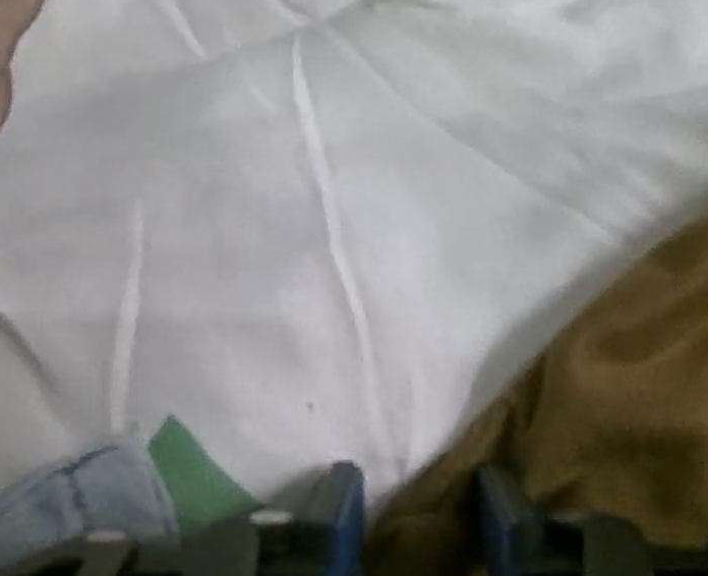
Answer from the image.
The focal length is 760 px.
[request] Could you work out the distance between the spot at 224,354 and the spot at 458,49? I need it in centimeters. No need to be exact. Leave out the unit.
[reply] 12
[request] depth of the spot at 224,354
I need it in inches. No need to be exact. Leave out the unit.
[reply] 7
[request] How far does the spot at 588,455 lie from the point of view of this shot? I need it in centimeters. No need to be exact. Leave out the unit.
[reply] 15
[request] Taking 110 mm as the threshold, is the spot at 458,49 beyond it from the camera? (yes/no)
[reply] Yes.
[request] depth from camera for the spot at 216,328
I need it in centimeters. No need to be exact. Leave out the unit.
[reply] 18
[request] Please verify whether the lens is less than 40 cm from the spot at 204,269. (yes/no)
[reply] Yes.
